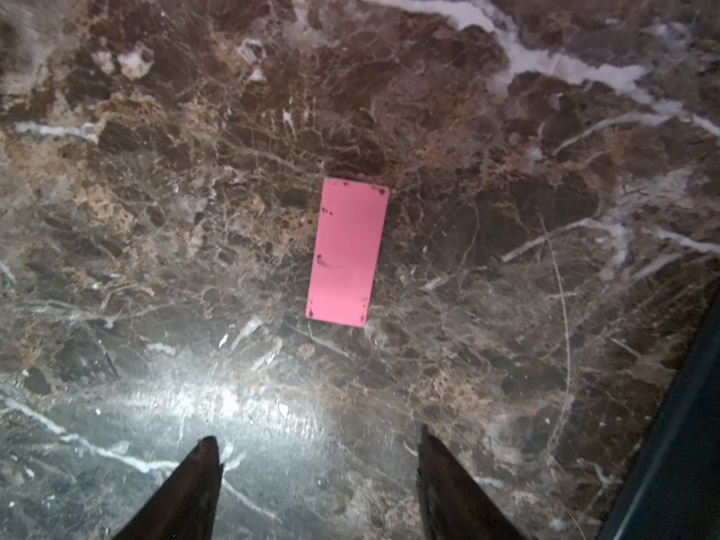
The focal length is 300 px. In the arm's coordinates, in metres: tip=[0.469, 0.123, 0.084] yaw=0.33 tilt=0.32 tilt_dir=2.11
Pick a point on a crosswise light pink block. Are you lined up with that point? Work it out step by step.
Crosswise light pink block: at (352, 201)
Spot straight below the gripper: (326, 357)
Offset right in the image ≈ 0.010 m
Offset up in the image ≈ 0.075 m
Image right, in the arm's axes = (cos(yaw), sin(yaw)) = (cos(0.33), sin(0.33)) = (0.946, 0.324)
Image up, in the arm's axes = (-sin(yaw), cos(yaw)) = (-0.324, 0.946)
Move = offset right × image right + offset up × image up = 0.010 × (0.946, 0.324) + 0.075 × (-0.324, 0.946) = (-0.015, 0.074) m
Goal = tip + move = (0.469, 0.123) + (-0.015, 0.074) = (0.454, 0.197) m
Distance to move = √((-0.015)² + 0.074²) = 0.076 m
Lined up (within 0.02 m)? 0.076 ≥ 0.02, so no
